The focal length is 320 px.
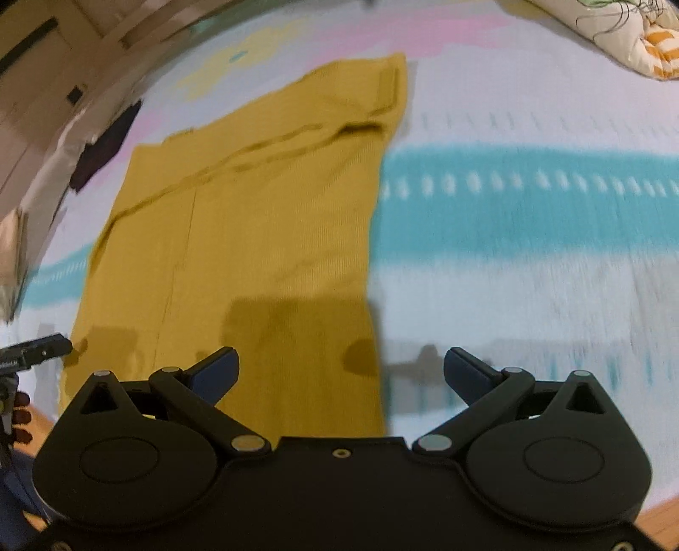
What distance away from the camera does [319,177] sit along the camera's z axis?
240mm

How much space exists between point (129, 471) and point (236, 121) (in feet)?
1.271

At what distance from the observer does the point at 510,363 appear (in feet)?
0.478

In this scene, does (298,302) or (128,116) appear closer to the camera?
(298,302)

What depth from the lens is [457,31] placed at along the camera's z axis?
0.999 feet

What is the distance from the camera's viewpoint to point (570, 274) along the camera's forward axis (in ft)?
0.498

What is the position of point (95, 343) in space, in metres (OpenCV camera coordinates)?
(-0.274, 0.067, 0.261)

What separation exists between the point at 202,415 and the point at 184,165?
364mm

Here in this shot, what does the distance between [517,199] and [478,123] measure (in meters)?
0.085

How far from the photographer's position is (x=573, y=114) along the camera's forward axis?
19.6 cm

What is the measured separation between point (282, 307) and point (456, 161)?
161 millimetres

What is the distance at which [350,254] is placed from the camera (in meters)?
0.204

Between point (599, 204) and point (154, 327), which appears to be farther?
point (154, 327)

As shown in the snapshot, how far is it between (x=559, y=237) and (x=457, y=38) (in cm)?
31.1

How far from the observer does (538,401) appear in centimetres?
7.7

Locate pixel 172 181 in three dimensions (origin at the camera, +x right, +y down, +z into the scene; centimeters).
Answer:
(-21.1, -12.2, 33.0)

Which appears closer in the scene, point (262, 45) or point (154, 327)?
point (154, 327)

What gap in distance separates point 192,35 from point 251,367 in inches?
49.94

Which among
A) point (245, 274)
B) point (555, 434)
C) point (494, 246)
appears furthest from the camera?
point (245, 274)

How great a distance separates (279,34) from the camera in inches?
19.12

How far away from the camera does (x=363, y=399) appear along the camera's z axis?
162 mm

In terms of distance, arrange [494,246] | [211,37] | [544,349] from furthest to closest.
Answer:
[211,37] > [494,246] > [544,349]

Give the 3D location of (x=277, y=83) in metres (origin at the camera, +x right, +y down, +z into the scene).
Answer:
(-0.095, -0.275, 0.368)
